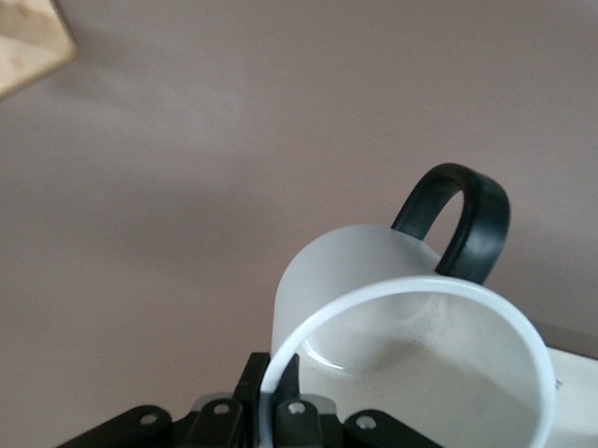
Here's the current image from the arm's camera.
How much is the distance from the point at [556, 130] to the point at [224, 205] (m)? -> 0.350 m
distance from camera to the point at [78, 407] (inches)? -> 19.9 in
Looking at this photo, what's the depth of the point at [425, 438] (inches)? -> 4.1 in
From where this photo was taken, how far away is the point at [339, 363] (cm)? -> 20.0 cm
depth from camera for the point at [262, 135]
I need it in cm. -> 44.4 cm
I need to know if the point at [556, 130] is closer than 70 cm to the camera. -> Yep
